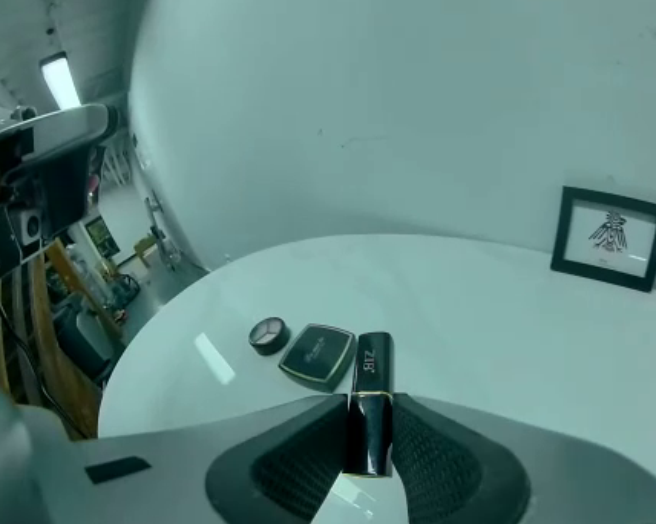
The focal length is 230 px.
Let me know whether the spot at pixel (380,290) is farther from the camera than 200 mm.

yes

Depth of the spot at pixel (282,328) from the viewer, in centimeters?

about 27.5 cm

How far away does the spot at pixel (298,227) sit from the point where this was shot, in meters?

about 0.729 m

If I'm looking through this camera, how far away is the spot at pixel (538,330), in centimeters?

about 17.1 cm

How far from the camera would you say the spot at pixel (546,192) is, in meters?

about 0.226 m

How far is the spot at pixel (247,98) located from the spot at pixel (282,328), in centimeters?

about 64.7 cm

